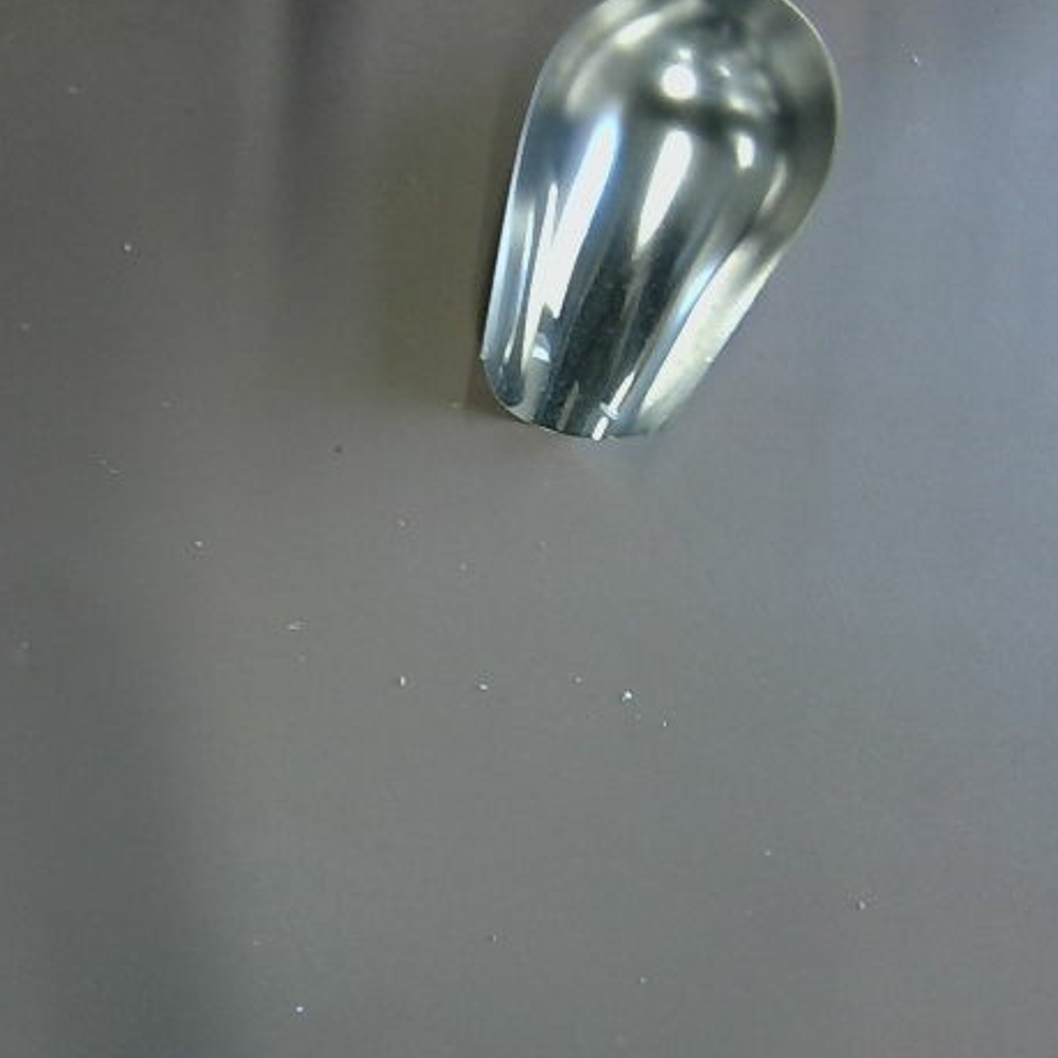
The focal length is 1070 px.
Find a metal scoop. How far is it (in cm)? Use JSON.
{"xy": [683, 118], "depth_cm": 34.8}
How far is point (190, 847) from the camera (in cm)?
37.4
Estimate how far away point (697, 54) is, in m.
0.344
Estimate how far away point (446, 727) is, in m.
0.381
